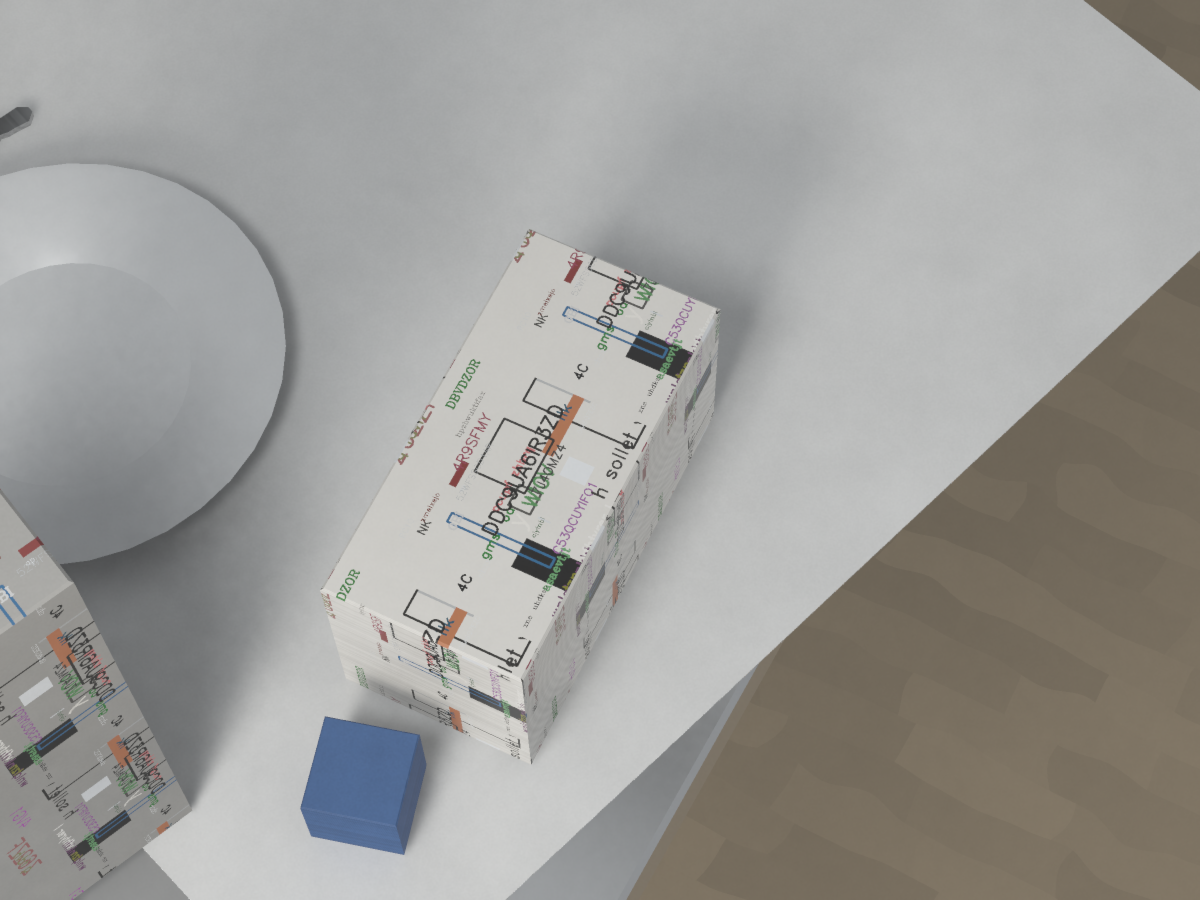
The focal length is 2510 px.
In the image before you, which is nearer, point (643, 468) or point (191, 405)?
point (643, 468)

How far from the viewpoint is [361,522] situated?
712mm

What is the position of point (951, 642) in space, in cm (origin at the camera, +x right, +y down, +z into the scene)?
(24.7, 13.5, 176.8)

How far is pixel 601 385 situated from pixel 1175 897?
1081 millimetres

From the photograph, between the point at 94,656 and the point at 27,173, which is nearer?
the point at 94,656

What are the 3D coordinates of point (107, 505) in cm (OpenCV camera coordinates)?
(-15.3, 1.7, 78.3)

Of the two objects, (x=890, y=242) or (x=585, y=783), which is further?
(x=890, y=242)

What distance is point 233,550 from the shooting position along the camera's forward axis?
2.583 ft

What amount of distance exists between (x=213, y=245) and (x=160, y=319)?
1.17 inches

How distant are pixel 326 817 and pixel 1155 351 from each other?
1.256 m

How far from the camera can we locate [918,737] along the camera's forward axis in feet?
5.703

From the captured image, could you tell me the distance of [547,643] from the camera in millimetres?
702

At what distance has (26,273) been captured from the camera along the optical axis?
2.711 ft

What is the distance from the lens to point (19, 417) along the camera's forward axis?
804 mm

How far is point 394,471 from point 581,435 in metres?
0.055

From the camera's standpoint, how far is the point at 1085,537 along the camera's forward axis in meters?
1.802

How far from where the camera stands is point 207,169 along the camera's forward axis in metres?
0.848

